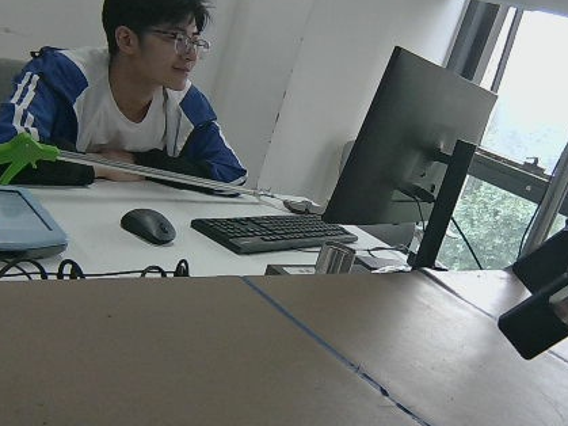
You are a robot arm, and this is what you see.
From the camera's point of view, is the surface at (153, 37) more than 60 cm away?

yes

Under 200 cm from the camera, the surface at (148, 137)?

yes

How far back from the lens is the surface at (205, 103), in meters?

1.603 m

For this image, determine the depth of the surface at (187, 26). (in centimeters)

138.4 cm

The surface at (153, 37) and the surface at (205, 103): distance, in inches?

10.4 in

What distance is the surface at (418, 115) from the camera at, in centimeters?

115.0 cm

